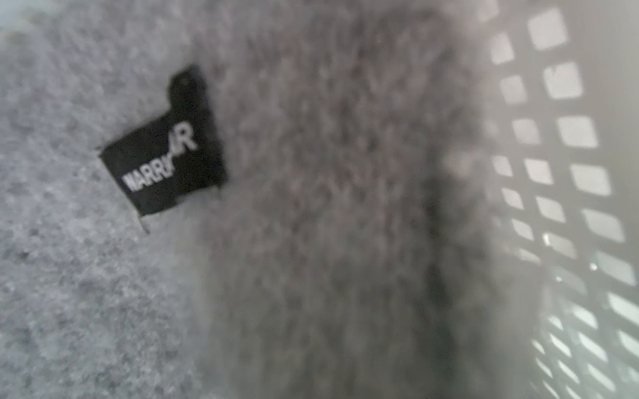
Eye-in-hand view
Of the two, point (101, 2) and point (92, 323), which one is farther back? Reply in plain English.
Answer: Point (92, 323) sits farther back.
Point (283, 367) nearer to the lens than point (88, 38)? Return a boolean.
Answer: False
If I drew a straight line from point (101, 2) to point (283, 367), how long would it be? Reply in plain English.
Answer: ~118 mm
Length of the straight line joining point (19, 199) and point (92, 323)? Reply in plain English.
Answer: About 45 mm.
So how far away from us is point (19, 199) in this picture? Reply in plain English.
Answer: About 99 mm from the camera.
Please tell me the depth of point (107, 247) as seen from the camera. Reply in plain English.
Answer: It's 104 mm away.
